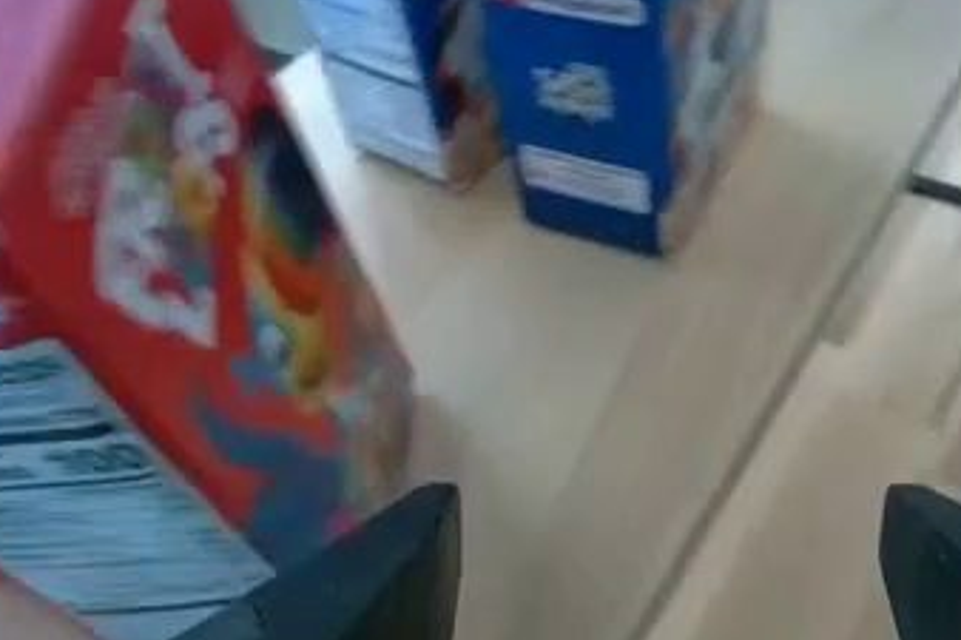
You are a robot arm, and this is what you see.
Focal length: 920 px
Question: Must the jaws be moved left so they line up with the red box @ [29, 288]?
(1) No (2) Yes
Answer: 2

